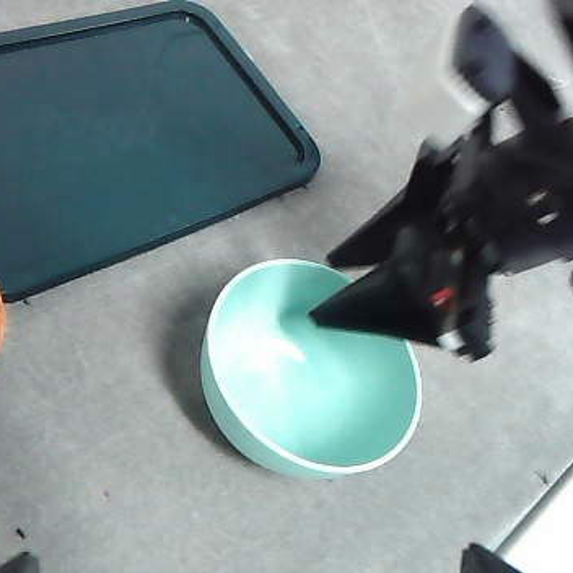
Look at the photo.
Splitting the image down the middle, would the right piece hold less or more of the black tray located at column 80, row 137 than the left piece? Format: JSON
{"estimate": "less"}
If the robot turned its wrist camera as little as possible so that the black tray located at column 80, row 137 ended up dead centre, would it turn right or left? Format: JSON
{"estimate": "left"}
